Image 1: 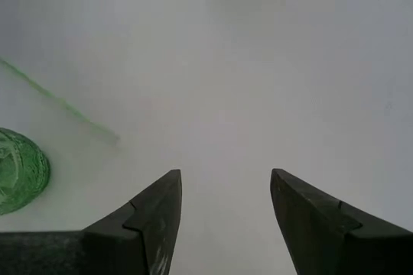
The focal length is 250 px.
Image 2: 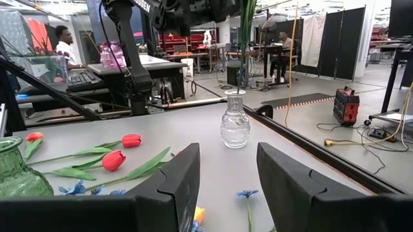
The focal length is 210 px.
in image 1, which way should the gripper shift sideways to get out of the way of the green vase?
Right.
